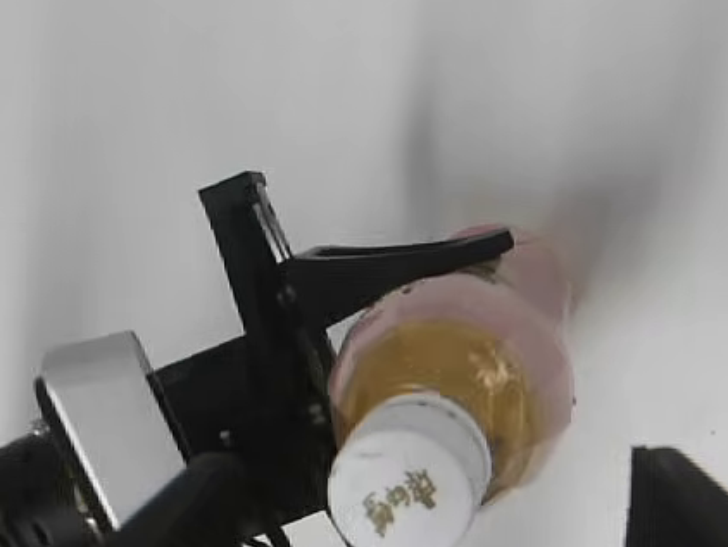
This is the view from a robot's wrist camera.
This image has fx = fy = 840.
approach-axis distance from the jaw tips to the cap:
41 millimetres
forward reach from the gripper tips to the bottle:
40 millimetres
